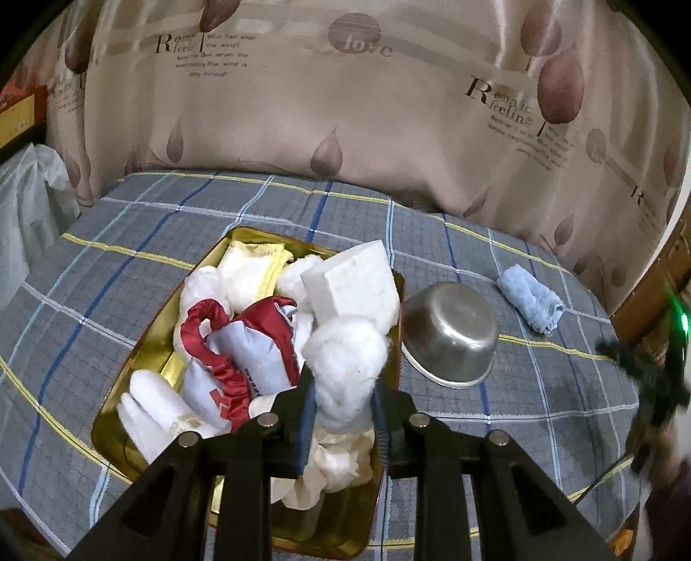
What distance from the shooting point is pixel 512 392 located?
0.233 metres

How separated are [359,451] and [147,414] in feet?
0.450

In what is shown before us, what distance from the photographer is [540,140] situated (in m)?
0.274

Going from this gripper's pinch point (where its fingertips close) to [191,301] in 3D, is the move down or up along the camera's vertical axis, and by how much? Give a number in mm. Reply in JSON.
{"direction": "up", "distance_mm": 32}

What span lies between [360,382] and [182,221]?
1.090 ft

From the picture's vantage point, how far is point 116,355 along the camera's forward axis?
0.557 feet

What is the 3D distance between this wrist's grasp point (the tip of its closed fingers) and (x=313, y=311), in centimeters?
6.4

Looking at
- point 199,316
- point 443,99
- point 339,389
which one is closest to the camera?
point 339,389

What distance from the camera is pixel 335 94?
1.041ft

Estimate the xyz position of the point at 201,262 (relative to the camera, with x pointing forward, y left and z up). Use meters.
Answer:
(0.203, 0.118, 0.030)

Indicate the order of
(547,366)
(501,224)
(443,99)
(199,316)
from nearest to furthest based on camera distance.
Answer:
(199,316) → (547,366) → (443,99) → (501,224)

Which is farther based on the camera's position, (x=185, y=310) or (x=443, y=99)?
(x=443, y=99)

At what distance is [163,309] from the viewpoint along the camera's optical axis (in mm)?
164

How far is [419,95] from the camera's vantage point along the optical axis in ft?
1.003

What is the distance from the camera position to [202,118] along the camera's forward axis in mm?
329

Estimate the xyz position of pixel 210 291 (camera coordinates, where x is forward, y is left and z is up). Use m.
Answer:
(0.178, 0.095, 0.004)

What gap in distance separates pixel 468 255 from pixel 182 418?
42.4 cm

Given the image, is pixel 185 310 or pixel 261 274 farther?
pixel 261 274

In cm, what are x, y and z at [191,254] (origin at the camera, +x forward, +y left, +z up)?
(26.9, 17.1, 5.0)

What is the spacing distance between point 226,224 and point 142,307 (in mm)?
156

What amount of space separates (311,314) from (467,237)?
34.6 centimetres

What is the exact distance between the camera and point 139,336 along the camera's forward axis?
0.189 meters

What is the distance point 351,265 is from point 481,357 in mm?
155

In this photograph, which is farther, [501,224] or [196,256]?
[501,224]

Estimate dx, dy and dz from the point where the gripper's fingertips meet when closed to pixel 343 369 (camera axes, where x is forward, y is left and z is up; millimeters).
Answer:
(-33, -1, 8)

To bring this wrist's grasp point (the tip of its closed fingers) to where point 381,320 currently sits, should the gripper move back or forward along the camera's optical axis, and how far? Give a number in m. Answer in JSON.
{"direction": "forward", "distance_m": 0.072}

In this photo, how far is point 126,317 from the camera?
0.646 feet
